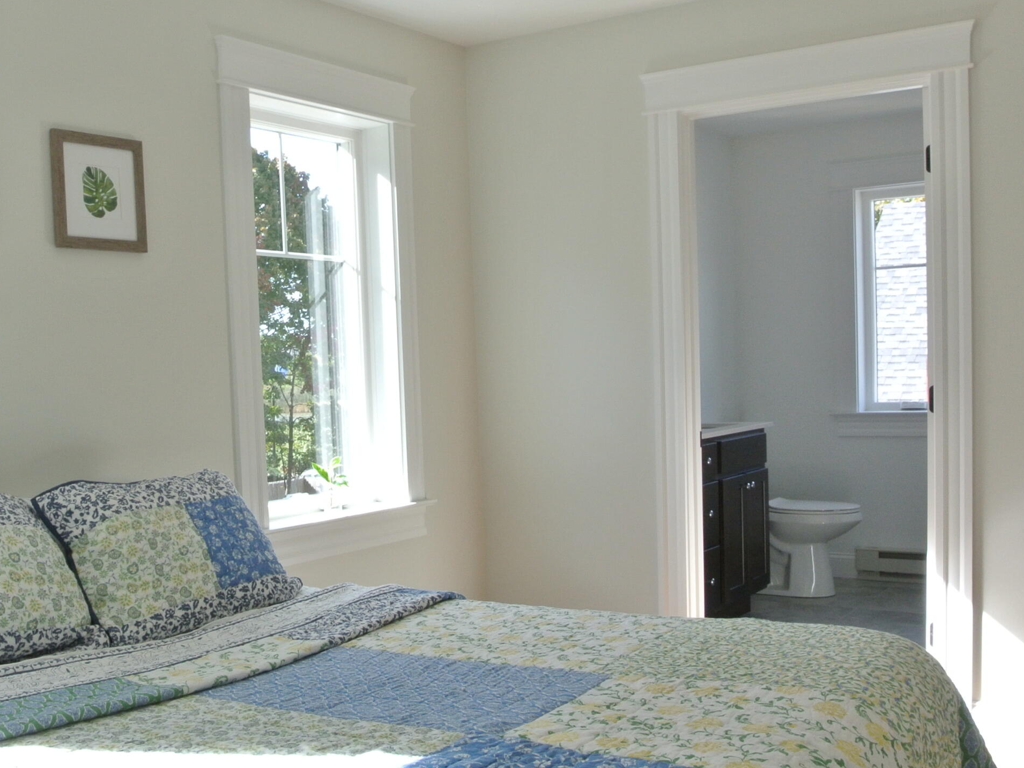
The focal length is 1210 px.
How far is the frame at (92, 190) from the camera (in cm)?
318.6
